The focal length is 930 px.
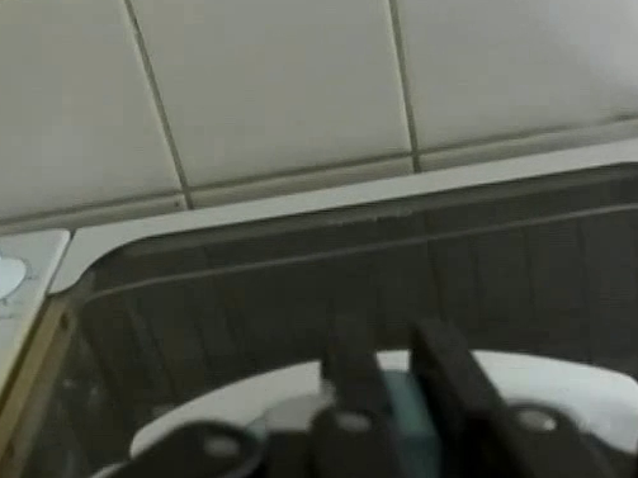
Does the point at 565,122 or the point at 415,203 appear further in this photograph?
the point at 565,122

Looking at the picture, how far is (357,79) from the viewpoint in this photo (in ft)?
1.379

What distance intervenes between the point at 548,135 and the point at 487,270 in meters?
0.107

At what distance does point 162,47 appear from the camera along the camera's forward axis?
1.359 ft

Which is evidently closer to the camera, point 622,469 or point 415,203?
point 622,469

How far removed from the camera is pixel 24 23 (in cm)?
41.0

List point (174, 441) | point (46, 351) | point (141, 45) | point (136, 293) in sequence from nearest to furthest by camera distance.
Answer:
point (174, 441), point (46, 351), point (136, 293), point (141, 45)

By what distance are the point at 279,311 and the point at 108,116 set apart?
5.54 inches

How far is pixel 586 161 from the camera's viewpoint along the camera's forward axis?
395 mm

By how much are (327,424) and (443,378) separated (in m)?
0.029

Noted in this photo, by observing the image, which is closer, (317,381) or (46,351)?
(317,381)

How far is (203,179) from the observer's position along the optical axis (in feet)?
1.473

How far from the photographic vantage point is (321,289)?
14.34 inches

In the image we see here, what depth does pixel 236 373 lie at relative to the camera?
33.6 cm

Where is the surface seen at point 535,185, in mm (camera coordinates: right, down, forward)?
(87, -21, 390)

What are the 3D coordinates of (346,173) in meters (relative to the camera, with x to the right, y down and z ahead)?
(0.012, -0.031, 0.446)

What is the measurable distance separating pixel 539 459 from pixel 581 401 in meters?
0.143

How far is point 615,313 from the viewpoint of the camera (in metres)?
0.319

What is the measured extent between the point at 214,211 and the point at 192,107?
0.163 feet

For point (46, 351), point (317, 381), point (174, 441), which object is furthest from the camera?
point (46, 351)

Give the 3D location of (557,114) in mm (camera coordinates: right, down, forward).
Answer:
(104, -55, 427)

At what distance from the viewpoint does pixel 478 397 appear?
0.140m

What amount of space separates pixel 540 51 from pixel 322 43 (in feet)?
0.304
